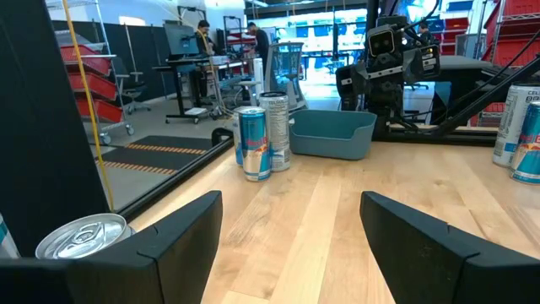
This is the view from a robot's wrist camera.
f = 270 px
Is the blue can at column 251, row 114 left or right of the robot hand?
Left, judging by the image.
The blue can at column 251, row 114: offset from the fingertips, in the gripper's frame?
Using the gripper's own axes, the move from the fingertips to the blue can at column 251, row 114 is 2.0 in to the left, 2.0 in down and 16.7 in forward.
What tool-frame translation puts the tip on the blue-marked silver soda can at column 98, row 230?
It's 5.6 in to the left, 2.7 in down and 3.0 in forward.
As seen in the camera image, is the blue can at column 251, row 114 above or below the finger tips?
The blue can at column 251, row 114 appears above the finger tips in the camera image.
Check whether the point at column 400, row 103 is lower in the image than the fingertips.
No.
